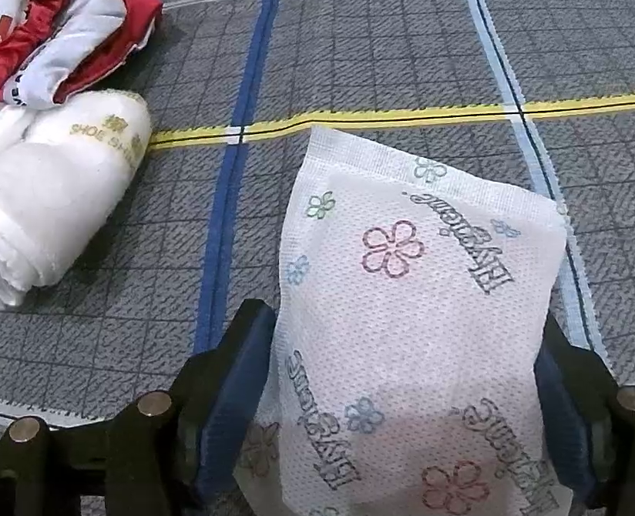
(1) How far does the camera sit from the flowered packet located at column 417, row 342 in centimetres?
Solution: Approx. 9.1 cm
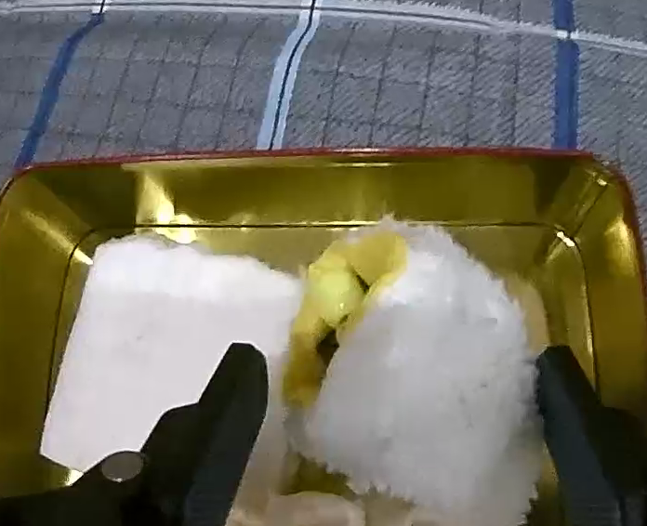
(2) How far does the camera sit from the gold tin located at column 604, row 230 in centimetres?
Solution: Approx. 13.1 cm
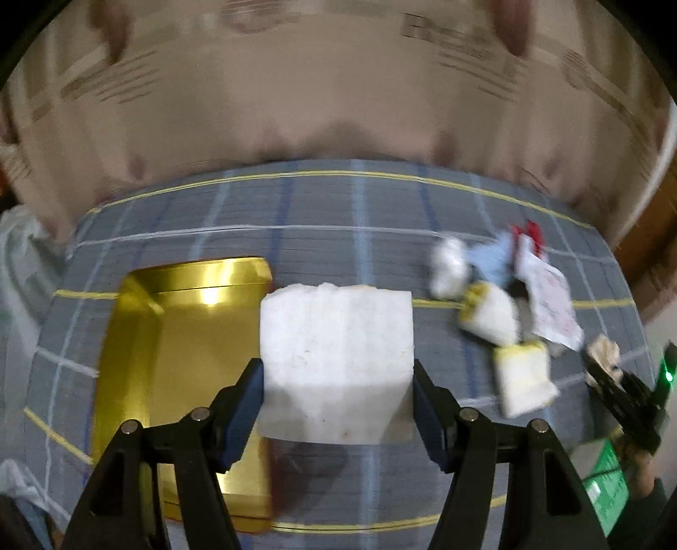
(3) How far does the camera sit from the checked bedspread located at column 339, row 212 in centimetres?
Solution: Approx. 33.0 cm
